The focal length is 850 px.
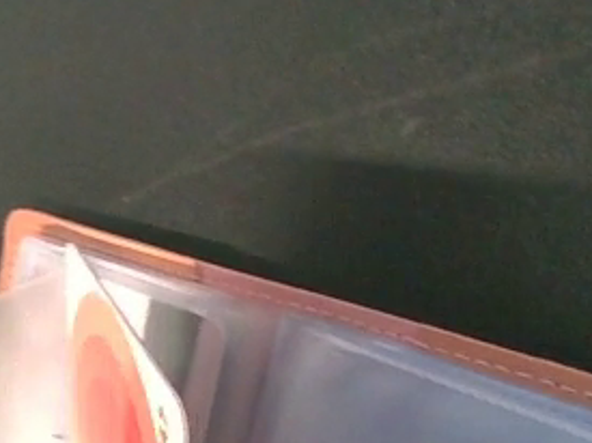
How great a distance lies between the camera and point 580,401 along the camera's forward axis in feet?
0.369

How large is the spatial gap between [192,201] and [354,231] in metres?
0.036

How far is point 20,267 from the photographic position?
17.5 centimetres

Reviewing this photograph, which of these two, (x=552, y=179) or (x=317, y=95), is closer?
(x=552, y=179)

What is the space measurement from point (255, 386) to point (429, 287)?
3.1 cm

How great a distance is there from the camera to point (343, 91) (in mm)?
146

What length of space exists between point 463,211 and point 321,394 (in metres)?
0.034

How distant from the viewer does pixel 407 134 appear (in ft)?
0.453

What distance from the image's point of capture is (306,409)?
13.0 centimetres

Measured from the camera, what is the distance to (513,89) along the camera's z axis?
0.130m

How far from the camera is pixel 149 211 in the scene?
0.167 m

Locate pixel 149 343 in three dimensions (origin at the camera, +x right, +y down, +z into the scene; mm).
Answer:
(-26, 22, 147)

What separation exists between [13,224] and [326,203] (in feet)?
0.250

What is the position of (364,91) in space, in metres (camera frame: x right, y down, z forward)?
(0.011, -0.021, 0.144)

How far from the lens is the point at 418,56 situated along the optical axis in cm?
13.9

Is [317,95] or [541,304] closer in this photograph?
[541,304]

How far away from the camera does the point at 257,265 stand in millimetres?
150

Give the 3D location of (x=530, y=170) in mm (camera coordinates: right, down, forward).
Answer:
(32, -7, 126)

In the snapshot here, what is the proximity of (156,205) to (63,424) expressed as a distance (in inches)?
1.83
